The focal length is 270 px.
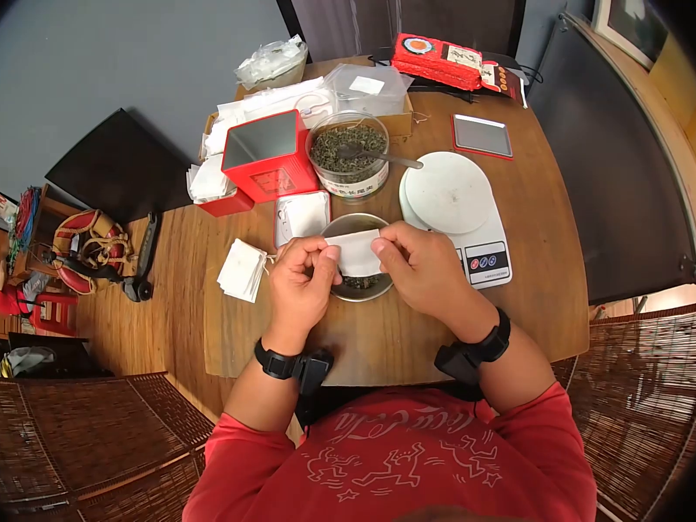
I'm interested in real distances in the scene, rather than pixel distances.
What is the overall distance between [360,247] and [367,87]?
0.270 metres

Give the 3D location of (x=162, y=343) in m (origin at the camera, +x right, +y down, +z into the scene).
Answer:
(-1.028, 0.461, 1.174)

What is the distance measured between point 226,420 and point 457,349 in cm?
32.5

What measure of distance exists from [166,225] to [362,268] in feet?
4.965

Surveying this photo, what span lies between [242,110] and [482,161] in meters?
0.451

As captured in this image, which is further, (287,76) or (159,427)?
(159,427)

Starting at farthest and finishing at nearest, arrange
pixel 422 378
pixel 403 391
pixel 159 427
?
pixel 159 427
pixel 403 391
pixel 422 378

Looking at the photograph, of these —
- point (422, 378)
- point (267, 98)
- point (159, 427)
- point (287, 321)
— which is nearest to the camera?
point (287, 321)

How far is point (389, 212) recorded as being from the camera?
0.414 m

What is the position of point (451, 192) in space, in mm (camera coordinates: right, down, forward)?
(156, -102, 370)

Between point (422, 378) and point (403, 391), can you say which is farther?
point (403, 391)

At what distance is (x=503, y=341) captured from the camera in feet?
0.860

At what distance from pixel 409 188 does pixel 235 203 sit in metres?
0.298

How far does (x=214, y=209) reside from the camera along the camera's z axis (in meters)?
0.453

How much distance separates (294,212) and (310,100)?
0.653 feet

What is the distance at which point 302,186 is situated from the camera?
0.416 meters

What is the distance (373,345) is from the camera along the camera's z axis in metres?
0.373

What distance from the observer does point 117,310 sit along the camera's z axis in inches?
49.76

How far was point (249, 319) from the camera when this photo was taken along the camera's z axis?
40.4 cm

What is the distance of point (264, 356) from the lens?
31.5 cm

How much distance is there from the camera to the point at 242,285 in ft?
1.293

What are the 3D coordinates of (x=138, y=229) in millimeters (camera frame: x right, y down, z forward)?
(-1413, -221, 1395)
